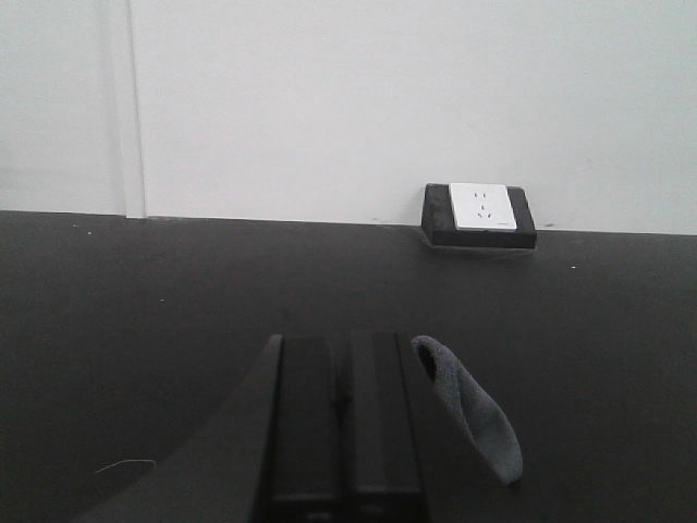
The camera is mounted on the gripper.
How far into the scene is the black table at (132, 328), counting from the camera? 19.7 inches
Of the two, the point at (449, 107) and the point at (627, 497), which is closest to the camera? the point at (627, 497)
Distance of the gray cloth at (474, 412) from the lens? 13.8 inches
How far off is the point at (44, 272) from whoever took this picture? 23.8 inches
Report the depth value at the point at (98, 93). 29.6 inches
Depth check: which is nearer the camera, the point at (443, 80) or the point at (392, 487)? the point at (392, 487)
distance camera the point at (44, 56) 28.8 inches
What is the distance between the black table at (132, 328) and the gray cloth at (474, 412), measured point to point? 12.5 inches
